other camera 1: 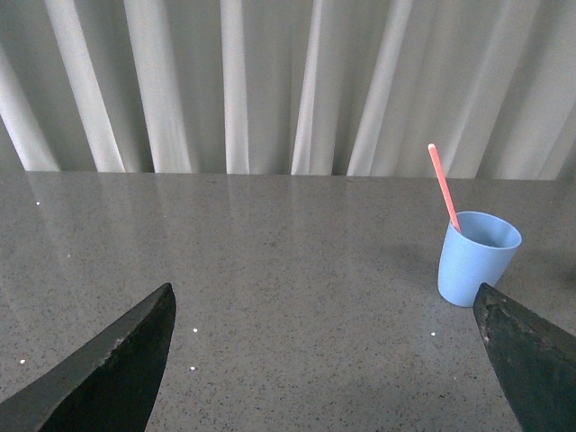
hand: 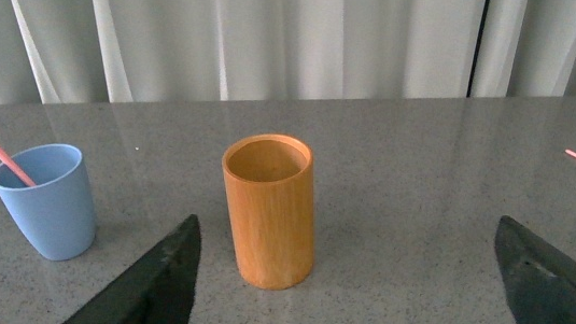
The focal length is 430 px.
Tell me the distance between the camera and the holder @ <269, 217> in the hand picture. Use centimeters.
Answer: 35.9
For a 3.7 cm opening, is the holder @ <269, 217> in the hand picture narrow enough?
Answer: No
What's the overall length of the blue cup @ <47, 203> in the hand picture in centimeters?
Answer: 11.9
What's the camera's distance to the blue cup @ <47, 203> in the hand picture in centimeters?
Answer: 39.1
